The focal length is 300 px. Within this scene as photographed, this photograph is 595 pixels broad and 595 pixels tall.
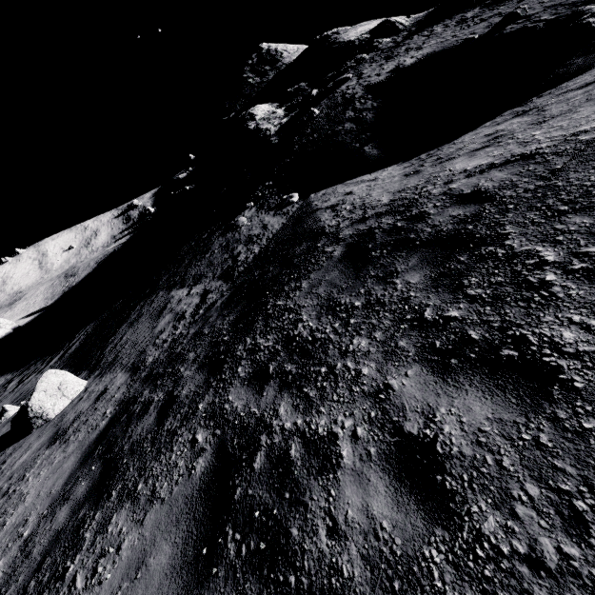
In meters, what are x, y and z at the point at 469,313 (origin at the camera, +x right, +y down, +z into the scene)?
(1.69, 0.16, 2.98)

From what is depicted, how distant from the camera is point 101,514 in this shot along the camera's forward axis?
12.1 feet

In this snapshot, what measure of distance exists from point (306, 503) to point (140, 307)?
13.5 m

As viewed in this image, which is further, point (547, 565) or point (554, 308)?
point (554, 308)

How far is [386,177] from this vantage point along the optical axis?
31.2ft

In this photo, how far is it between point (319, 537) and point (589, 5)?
56.8ft

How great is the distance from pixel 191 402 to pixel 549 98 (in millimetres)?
10346

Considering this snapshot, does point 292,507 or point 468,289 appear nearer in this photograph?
point 292,507

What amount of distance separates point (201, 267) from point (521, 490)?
12.4 m

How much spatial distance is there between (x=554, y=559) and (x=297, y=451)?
1848 millimetres

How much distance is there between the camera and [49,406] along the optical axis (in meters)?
8.47

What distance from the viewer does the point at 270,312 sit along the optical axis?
543 centimetres

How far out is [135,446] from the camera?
456 centimetres

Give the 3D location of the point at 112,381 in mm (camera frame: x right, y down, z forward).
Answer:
(-5017, 2274, 8277)

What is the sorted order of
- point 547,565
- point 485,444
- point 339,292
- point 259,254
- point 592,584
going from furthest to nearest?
point 259,254 > point 339,292 > point 485,444 > point 547,565 > point 592,584

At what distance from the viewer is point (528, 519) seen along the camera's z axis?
5.48 ft

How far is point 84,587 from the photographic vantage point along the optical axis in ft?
9.60

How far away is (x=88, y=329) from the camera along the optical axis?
18.5m

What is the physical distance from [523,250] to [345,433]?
267 centimetres

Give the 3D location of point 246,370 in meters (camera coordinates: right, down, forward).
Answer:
(-0.74, 1.05, 4.38)

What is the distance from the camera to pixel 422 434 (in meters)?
2.33

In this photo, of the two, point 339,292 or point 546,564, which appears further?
point 339,292

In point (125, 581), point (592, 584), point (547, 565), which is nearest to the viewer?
point (592, 584)
